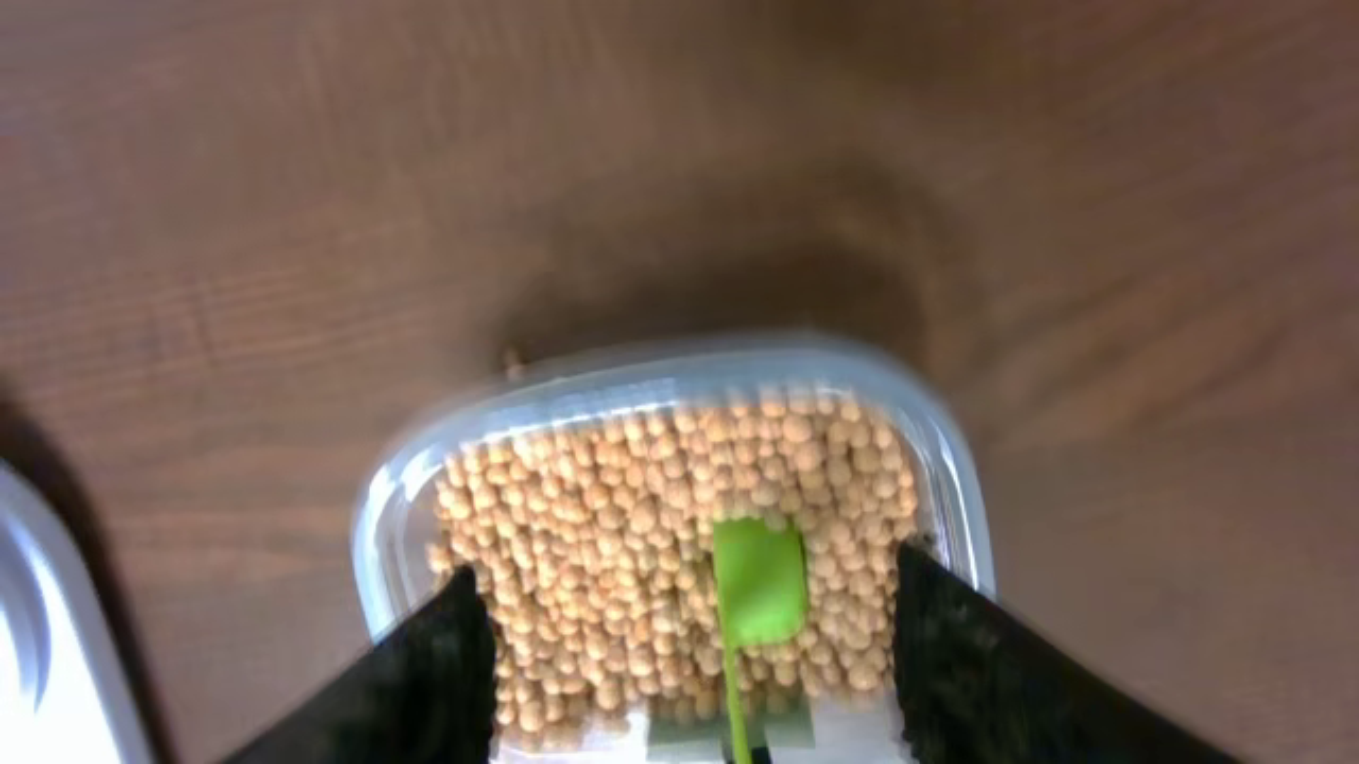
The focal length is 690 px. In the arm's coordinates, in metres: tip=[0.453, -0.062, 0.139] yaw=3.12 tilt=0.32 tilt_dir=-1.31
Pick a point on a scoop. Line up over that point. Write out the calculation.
Scoop: pixel (757, 552)
Going straight down, the gripper lands at: (704, 474)
Gap right in the image ≈ 0.013 m
Gap up in the image ≈ -0.022 m
Image right, in the arm's axes = (cos(yaw), sin(yaw)) = (cos(3.12), sin(3.12)) = (-1.000, 0.022)
Image up, in the arm's axes = (-sin(yaw), cos(yaw)) = (-0.022, -1.000)
Move = gap right × image right + gap up × image up = 0.013 × (-1.000, 0.022) + (-0.022) × (-0.022, -1.000) = (-0.013, 0.022) m
New position = tip + move = (0.453, -0.062) + (-0.013, 0.022) = (0.440, -0.040) m
Length of the move = √((-0.013)² + 0.022²) = 0.026 m
Lined up to begin with (within 0.02 m)? 0.026 ≥ 0.02, so no
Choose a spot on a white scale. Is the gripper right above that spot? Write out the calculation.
White scale: pixel (69, 709)
Going straight down, the gripper lands at: (704, 474)
Gap right in the image ≈ -0.242 m
Gap up in the image ≈ -0.112 m
Image right, in the arm's axes = (cos(yaw), sin(yaw)) = (cos(3.12), sin(3.12)) = (-1.000, 0.022)
Image up, in the arm's axes = (-sin(yaw), cos(yaw)) = (-0.022, -1.000)
Move = gap right × image right + gap up × image up = -0.242 × (-1.000, 0.022) + (-0.112) × (-0.022, -1.000) = (0.244, 0.107) m
New position = tip + move = (0.453, -0.062) + (0.244, 0.107) = (0.697, 0.045) m
Length of the move = √(0.244² + 0.107²) = 0.266 m
Lined up (within 0.02 m)? 0.266 ≥ 0.02, so no
